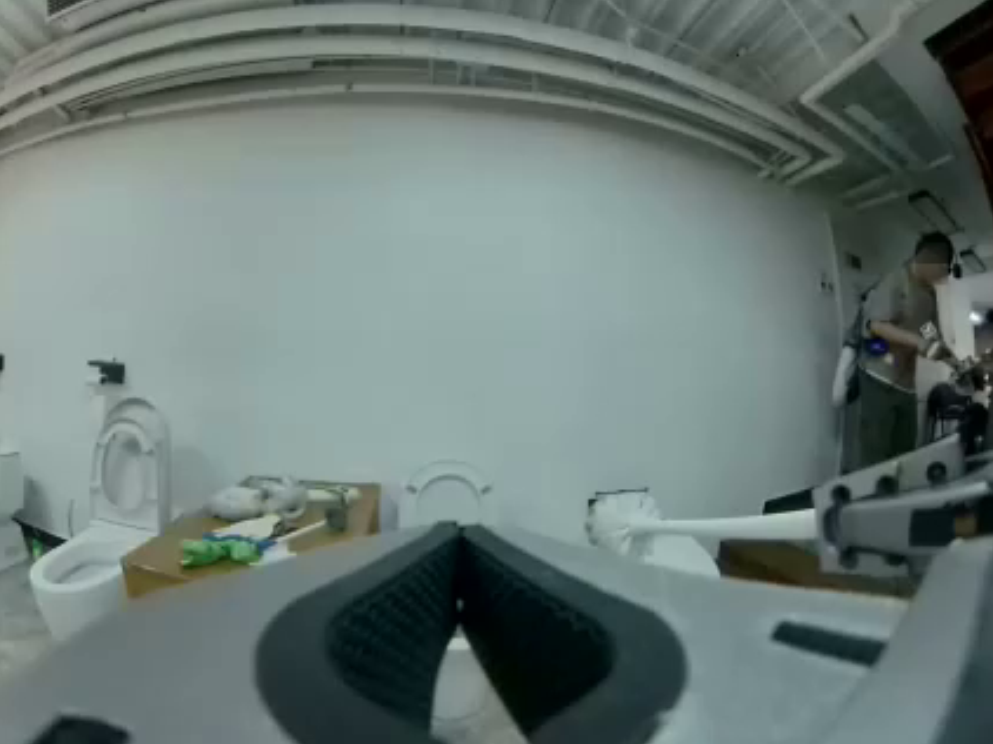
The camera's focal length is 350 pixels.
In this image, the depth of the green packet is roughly 71 centimetres.
